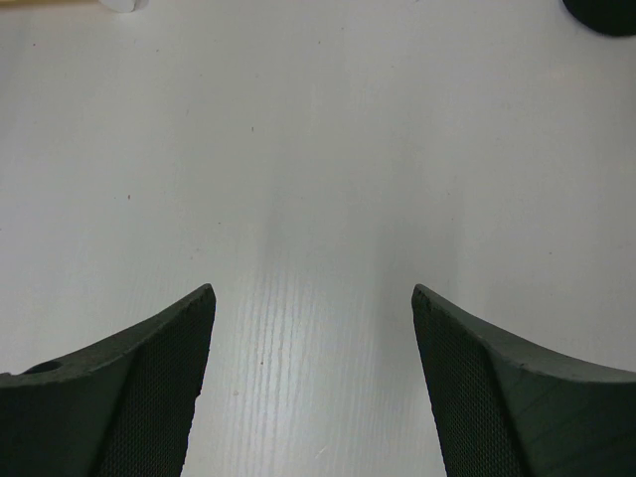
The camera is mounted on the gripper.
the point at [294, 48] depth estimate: 31.2 cm.
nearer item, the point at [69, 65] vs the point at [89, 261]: The point at [89, 261].
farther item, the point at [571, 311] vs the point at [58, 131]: The point at [58, 131].
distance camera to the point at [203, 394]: 27.5 cm.
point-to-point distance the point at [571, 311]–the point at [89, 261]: 35.3 cm.
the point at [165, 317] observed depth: 11.0 cm.
